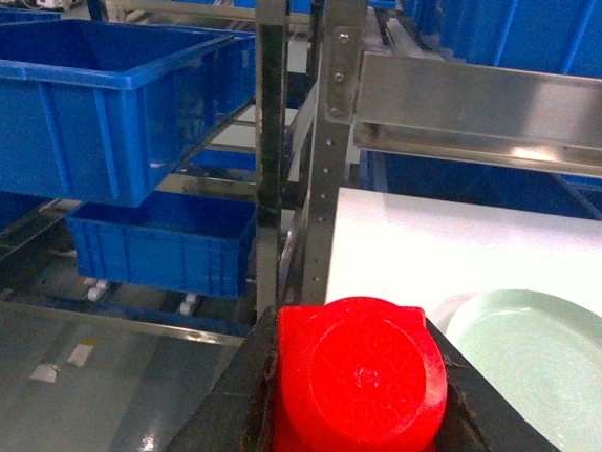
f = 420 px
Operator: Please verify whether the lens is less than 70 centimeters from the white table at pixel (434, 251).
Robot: yes
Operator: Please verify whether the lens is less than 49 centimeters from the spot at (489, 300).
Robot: yes
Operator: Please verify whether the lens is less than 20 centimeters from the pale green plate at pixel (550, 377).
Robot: no
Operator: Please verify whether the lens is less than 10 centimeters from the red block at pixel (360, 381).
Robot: yes
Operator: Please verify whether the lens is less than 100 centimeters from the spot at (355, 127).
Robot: yes
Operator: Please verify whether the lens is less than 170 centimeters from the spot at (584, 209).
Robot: yes
